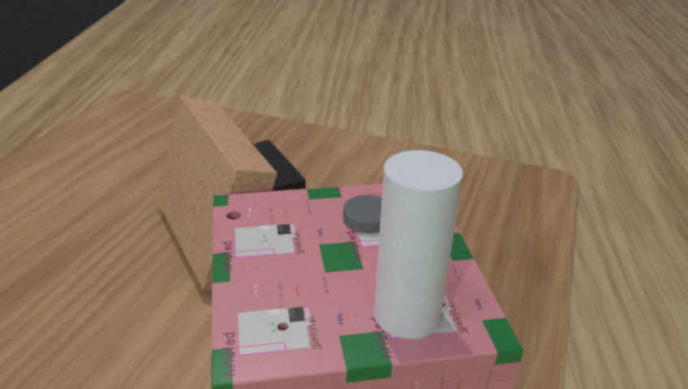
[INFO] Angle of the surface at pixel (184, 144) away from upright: 19 deg
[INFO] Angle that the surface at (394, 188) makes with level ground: 90 deg
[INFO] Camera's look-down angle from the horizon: 33 deg
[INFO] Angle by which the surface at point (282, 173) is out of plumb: 90 deg
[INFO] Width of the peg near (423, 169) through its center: 1 inch
